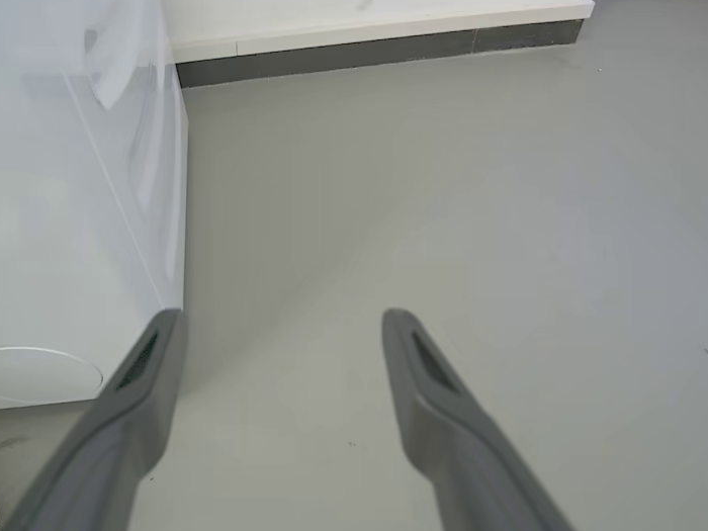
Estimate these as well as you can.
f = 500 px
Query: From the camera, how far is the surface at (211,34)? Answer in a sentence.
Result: Relative to the camera, the surface at (211,34) sits at a depth of 0.812 meters.
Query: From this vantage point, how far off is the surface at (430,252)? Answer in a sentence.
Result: Along the camera's viewing axis, the surface at (430,252) is 0.638 meters out.
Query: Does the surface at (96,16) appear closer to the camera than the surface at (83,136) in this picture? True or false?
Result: False
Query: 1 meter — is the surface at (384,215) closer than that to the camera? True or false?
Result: True
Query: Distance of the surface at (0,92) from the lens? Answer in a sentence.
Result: From the viewpoint of this photo, the surface at (0,92) is 0.212 meters away.
